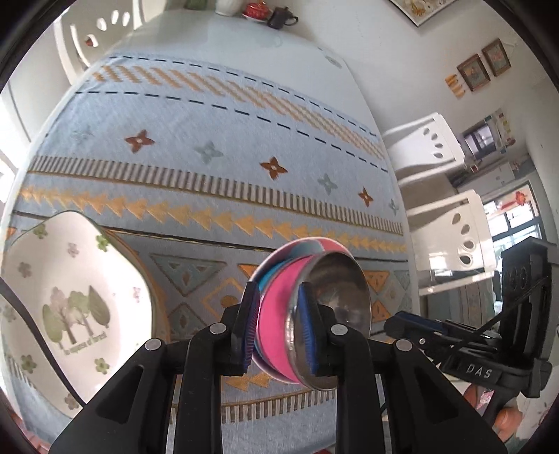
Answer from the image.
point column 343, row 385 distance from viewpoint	52 mm.
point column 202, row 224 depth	237 mm.
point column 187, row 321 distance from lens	197 mm.
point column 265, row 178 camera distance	297 mm.
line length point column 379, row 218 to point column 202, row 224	337 mm.
